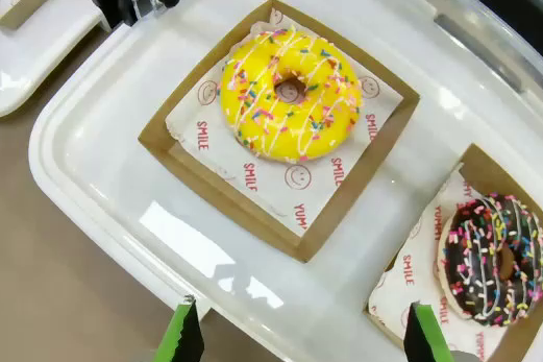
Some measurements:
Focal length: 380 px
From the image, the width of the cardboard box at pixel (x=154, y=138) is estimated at 136 mm.
